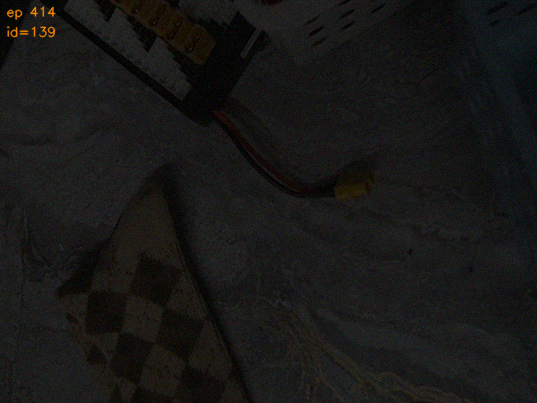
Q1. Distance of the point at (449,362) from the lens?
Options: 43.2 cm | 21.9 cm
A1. 21.9 cm

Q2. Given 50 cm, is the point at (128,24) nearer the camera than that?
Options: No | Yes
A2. Yes

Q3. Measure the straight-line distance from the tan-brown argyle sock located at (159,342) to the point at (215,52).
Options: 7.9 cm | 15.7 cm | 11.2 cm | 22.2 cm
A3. 15.7 cm

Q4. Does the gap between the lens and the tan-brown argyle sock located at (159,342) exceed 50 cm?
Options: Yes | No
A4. No

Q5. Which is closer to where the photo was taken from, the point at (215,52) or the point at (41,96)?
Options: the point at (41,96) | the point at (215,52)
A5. the point at (215,52)

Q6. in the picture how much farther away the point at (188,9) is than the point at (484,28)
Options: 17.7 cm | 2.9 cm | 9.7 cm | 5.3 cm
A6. 9.7 cm

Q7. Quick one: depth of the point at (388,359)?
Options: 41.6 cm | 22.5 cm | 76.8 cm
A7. 22.5 cm

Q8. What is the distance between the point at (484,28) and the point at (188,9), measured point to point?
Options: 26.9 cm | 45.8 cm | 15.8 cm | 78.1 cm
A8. 15.8 cm

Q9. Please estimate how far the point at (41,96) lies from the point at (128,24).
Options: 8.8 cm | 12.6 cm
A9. 8.8 cm

